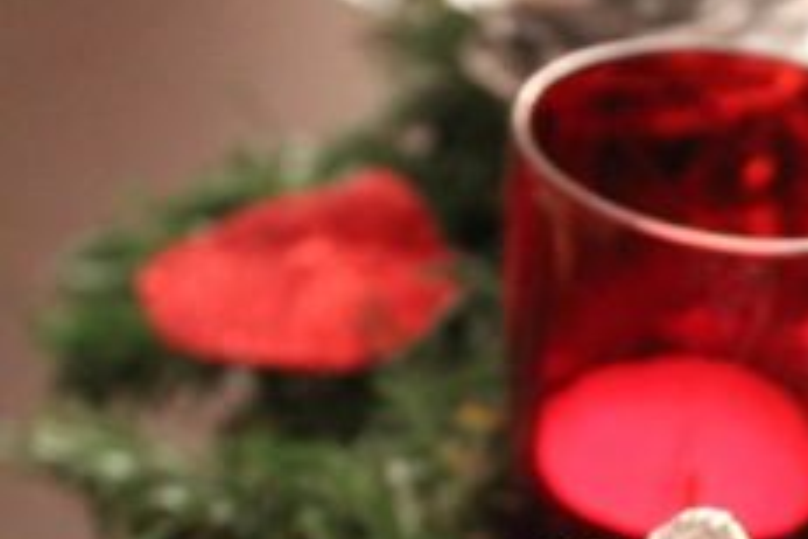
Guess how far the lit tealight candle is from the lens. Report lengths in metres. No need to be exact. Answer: About 0.45 meters
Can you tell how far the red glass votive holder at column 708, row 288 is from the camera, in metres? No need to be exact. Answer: About 0.43 meters
